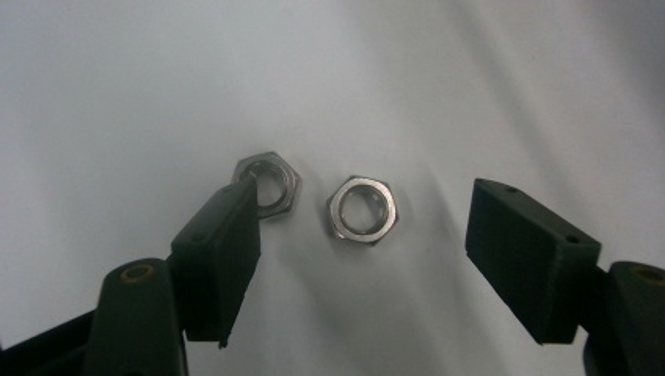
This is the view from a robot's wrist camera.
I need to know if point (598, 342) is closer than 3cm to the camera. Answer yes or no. no
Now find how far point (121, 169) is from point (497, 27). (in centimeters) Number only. 14.8
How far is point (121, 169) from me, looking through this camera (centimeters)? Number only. 11.9
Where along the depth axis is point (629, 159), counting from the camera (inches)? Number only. 4.8
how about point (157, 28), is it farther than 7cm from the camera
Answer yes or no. yes
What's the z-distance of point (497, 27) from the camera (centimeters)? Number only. 12.8
